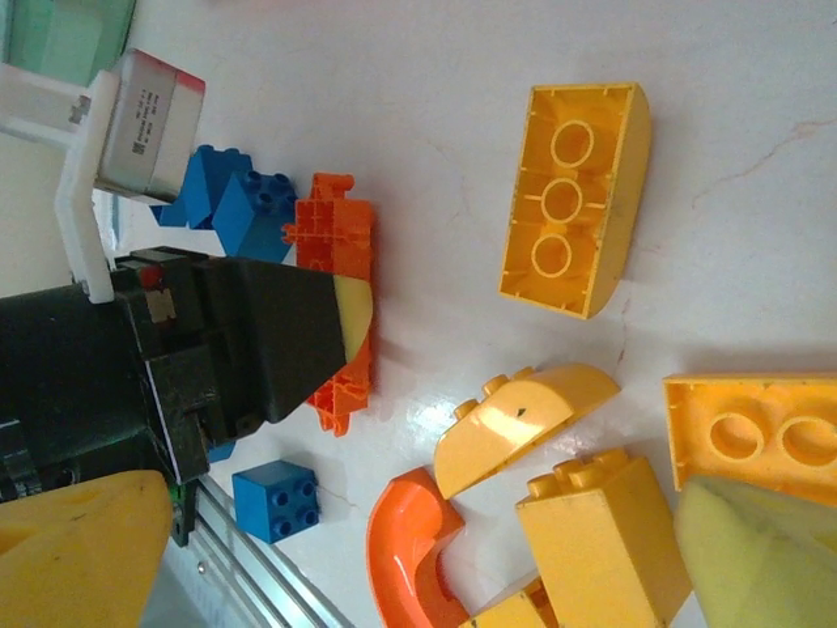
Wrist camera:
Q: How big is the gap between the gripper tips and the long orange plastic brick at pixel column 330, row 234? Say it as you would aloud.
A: six inches
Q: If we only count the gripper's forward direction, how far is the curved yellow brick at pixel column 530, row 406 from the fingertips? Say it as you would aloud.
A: two inches
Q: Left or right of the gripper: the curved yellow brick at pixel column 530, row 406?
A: right
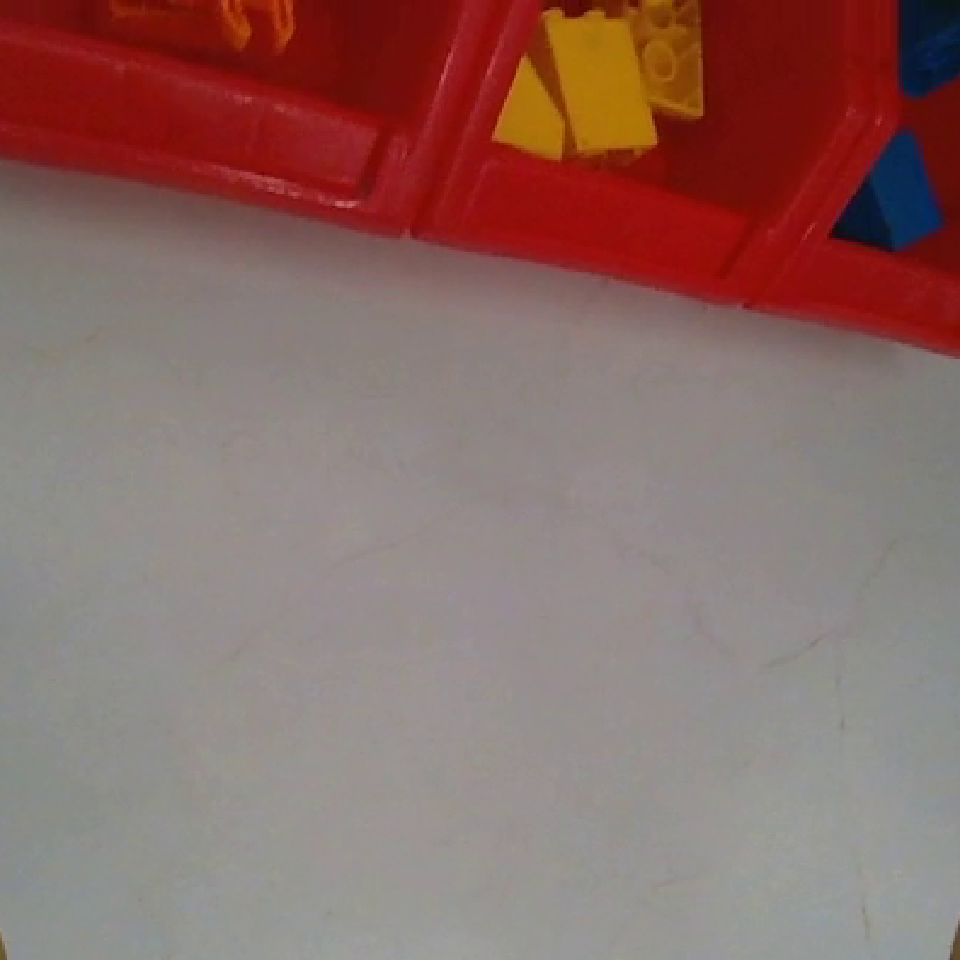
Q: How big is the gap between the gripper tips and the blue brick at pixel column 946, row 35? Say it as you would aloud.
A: thirteen inches
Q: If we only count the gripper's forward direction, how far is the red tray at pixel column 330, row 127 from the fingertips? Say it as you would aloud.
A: seven inches
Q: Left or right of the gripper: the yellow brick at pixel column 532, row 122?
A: right
